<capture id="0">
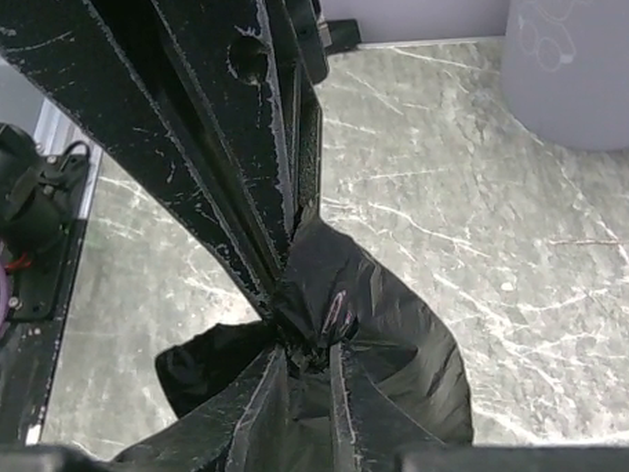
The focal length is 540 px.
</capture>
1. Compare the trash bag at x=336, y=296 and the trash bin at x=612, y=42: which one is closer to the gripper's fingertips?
the trash bag
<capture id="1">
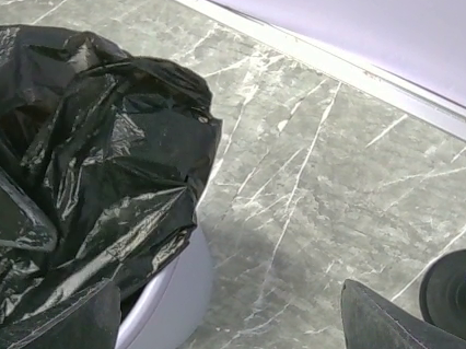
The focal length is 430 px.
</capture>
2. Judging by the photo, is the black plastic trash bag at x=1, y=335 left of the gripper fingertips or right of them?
left
